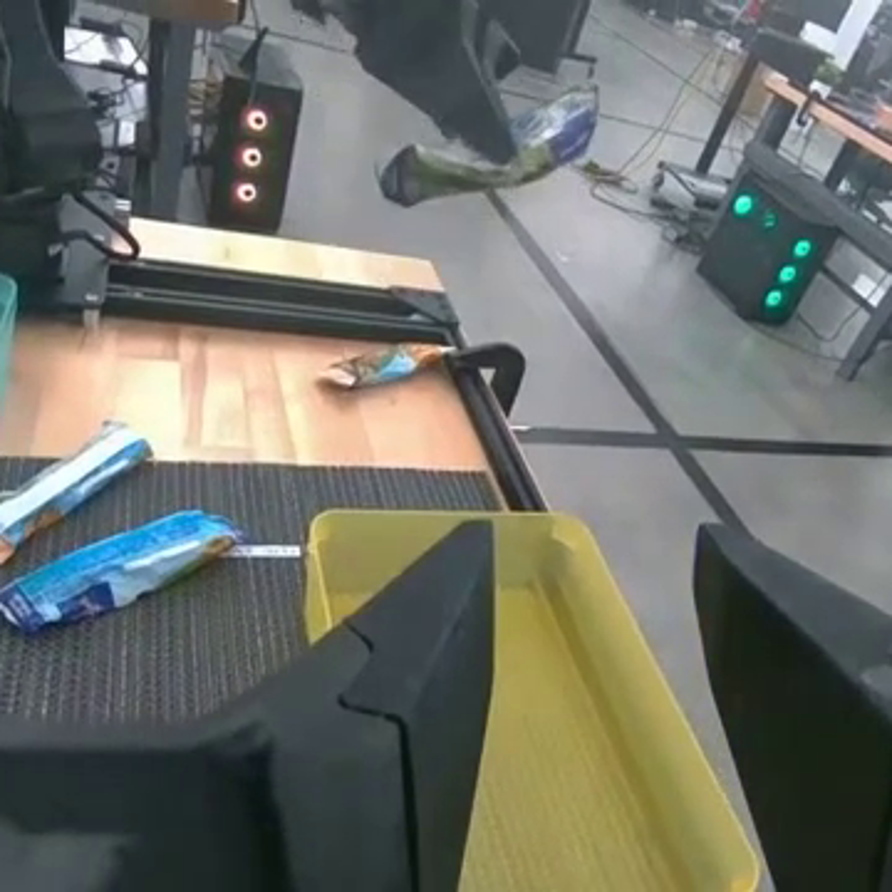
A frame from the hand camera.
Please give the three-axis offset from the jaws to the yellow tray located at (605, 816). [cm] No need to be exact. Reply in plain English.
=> 4 centimetres to the right, 30 centimetres down and 25 centimetres forward, relative to the hand.
